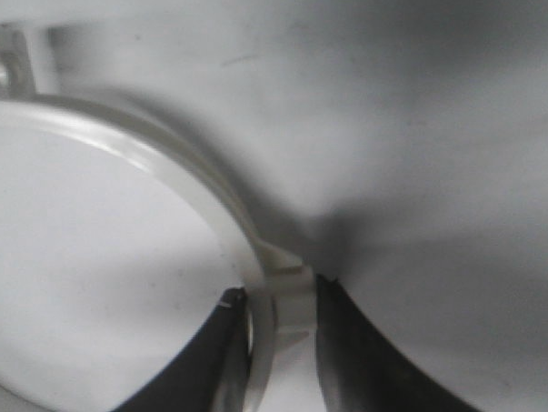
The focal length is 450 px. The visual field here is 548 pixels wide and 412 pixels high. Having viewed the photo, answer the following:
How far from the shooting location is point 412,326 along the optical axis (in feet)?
0.440

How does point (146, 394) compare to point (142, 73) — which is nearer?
point (146, 394)

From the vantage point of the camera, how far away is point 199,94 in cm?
12.1

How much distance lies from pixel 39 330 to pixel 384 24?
0.141m

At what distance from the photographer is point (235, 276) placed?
136 millimetres

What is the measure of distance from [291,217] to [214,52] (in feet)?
0.163

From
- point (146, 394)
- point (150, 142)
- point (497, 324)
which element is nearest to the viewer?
point (146, 394)

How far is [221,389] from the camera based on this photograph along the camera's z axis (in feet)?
0.240

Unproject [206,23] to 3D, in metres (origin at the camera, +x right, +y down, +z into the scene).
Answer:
(-0.017, -0.047, 0.115)

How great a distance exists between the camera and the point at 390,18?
0.110 metres

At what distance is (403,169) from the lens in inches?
4.74

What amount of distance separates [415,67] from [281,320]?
7.3cm

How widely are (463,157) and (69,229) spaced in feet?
0.380

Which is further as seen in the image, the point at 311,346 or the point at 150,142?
the point at 311,346

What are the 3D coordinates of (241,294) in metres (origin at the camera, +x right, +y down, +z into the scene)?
(-0.008, 0.021, 0.109)

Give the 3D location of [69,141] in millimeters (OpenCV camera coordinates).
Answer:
(-57, -18, 127)

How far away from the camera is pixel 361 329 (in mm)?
89

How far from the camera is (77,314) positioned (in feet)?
0.482

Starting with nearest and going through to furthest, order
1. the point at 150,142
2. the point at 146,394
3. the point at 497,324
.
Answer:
1. the point at 146,394
2. the point at 150,142
3. the point at 497,324

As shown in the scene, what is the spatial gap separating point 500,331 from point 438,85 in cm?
7.3

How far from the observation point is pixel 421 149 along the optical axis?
4.66 inches

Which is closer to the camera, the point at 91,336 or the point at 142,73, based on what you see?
the point at 142,73

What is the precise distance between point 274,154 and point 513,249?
0.231 feet
